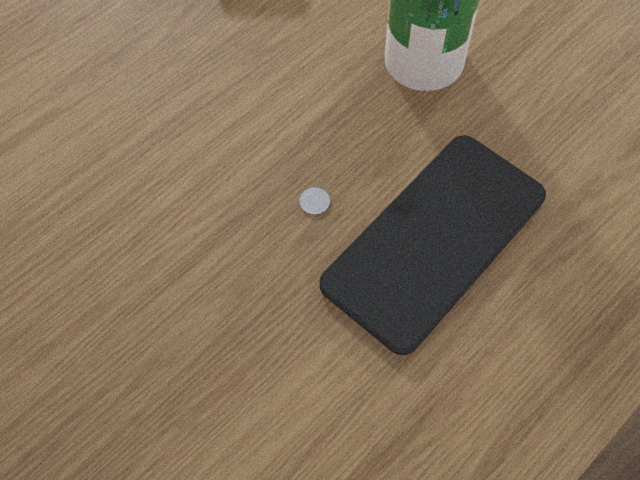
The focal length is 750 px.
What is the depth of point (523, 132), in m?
0.538
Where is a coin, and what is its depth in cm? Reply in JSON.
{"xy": [314, 201], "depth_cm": 51.2}
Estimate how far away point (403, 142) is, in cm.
53.5
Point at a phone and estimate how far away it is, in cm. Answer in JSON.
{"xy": [431, 243], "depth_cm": 49.0}
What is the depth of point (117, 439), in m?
0.444
